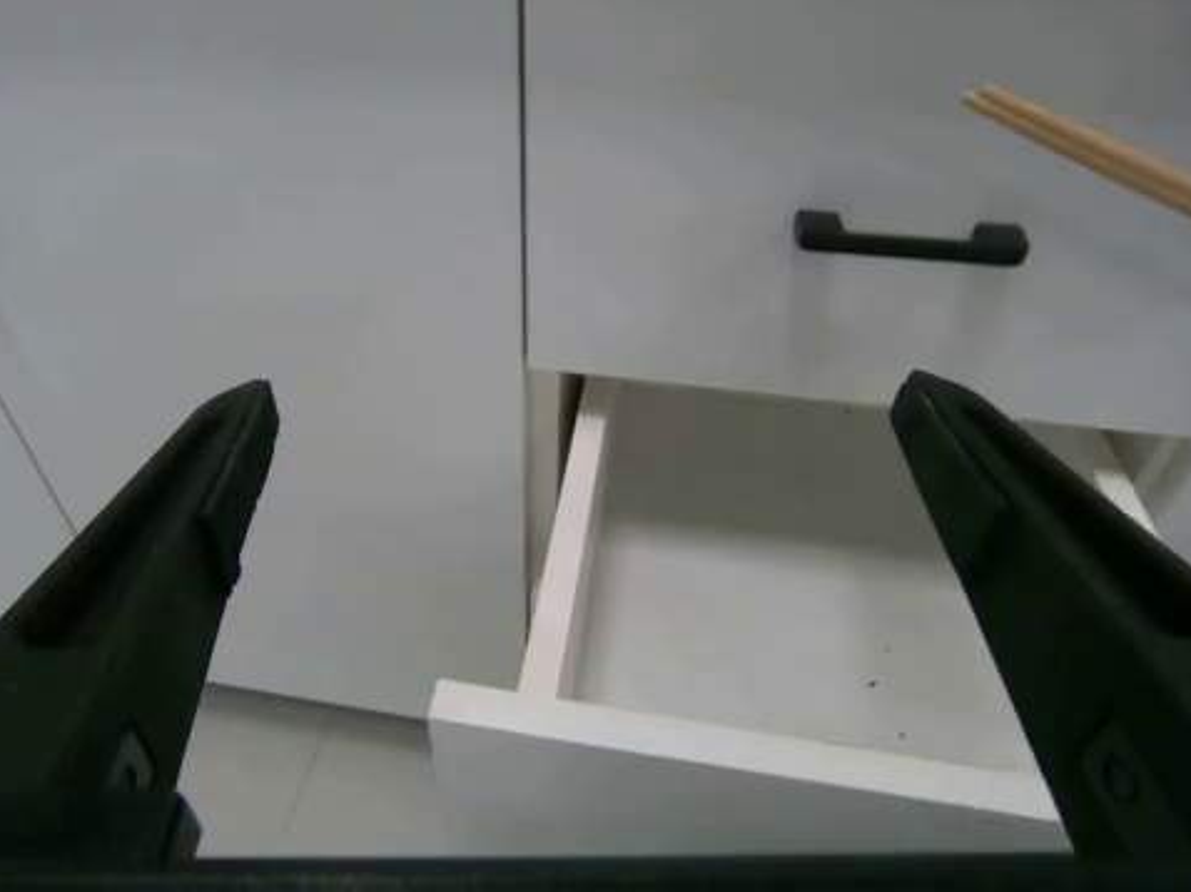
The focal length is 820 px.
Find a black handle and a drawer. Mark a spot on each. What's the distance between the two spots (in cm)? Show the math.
Black handle: at (910, 237), depth ~ 36.6 cm
Drawer: at (561, 569), depth ~ 41.4 cm
Offset in the image plane ~ 22.0 cm
Depth offset = 41.4 - 36.6 = 4.8 cm
Straight-line distance = sqrt(offset in the image plane**2 + depth offset**2) = sqrt(22.0**2 + 4.8**2) = 22.5 cm
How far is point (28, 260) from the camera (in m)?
0.479
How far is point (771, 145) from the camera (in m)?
0.366
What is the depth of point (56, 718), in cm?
7.1
